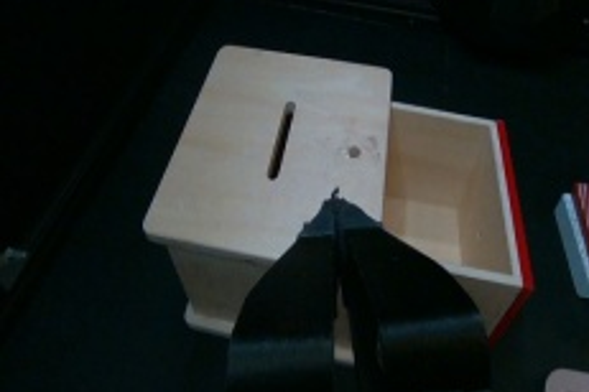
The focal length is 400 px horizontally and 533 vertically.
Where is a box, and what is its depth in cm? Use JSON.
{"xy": [269, 136], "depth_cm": 30.0}
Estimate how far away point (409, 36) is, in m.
0.555
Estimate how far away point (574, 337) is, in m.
0.334
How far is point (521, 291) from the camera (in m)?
0.251
